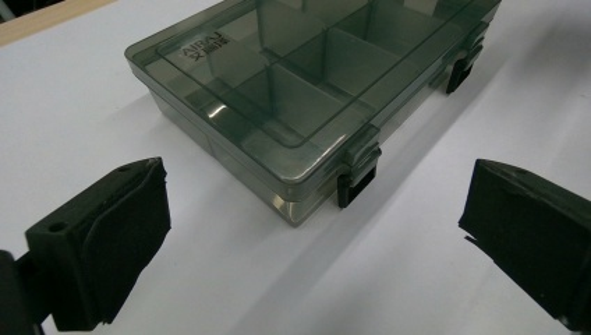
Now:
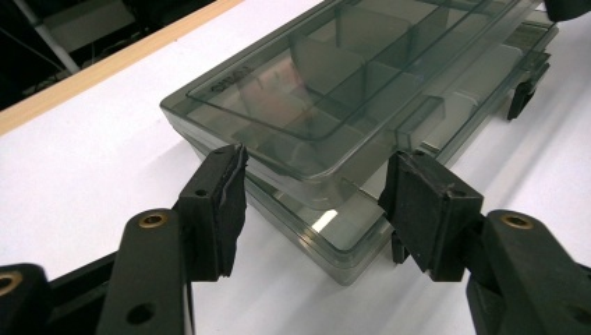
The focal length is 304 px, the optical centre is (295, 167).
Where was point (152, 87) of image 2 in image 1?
[111, 38]
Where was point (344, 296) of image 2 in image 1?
[294, 234]
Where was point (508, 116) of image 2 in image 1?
[446, 90]
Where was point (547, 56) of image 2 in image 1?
[481, 38]
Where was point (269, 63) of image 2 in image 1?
[235, 22]
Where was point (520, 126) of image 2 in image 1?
[456, 100]
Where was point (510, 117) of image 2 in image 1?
[449, 91]
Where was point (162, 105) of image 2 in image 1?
[126, 53]
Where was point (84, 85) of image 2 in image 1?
[30, 30]
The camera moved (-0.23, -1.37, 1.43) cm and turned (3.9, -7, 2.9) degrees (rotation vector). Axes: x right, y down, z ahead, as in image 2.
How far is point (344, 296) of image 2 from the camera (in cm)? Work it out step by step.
Match in image 1: (294, 234)
Lens distortion: small
Without the rotation = (294, 234) rotated by (-3.9, 7, -2.9) degrees = (336, 256)
Parallax in y = 256 − 296 = -40 px
Pixels from centre = 256 − 167 = 89 px
Depth = (focal length × move down − pixels from centre × move ahead) / parallax = (304 × (-1.37) − 89 × 1.43) / (-40) = (-416.48 − 127.27) / (-40) = -543.75 / (-40) = 13.6 cm
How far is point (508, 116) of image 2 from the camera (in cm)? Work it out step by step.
Match in image 1: (446, 90)
Lens distortion: small
Without the rotation = (446, 90) rotated by (-3.9, 7, -2.9) degrees = (489, 98)
Parallax in x = 489 − 508 = -19 px
Pixels from centre = 489 − 295 = 194 px
Depth = (focal length × move right − pixels from centre × move ahead) / parallax = (304 × (-0.23) − 194 × 1.43) / (-19) = (-69.92 − 277.42) / (-19) = -347.34 / (-19) = 18.3 cm
